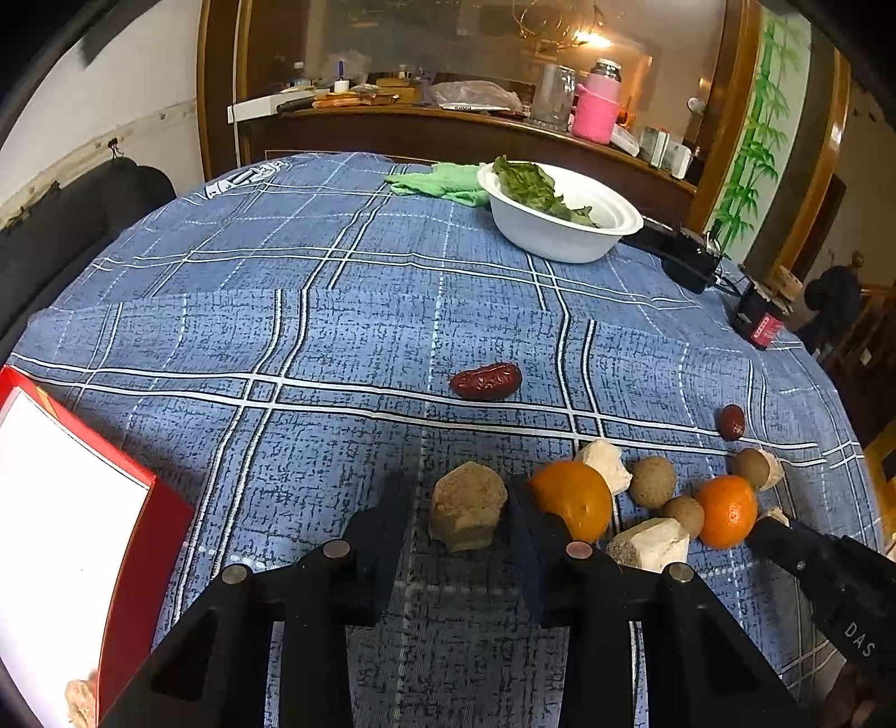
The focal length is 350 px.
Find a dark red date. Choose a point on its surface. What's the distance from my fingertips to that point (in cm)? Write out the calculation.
Where the fingertips would meet: at (449, 487), depth ~ 13.1 cm
Dark red date: at (493, 382), depth ~ 15.2 cm
Ahead = object depth - fingertip depth = 15.2 - 13.1 = 2.1 cm
Right of the fingertips ~ 1.9 cm
Down from the fingertips ~ -4.1 cm
Total distance = sqrt(ahead**2 + right**2 + down**2) = sqrt(2.1**2 + 1.9**2 + (-4.1)**2) = 5.0 cm
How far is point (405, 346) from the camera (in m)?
0.17
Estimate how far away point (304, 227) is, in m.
0.26
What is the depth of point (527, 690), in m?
0.08
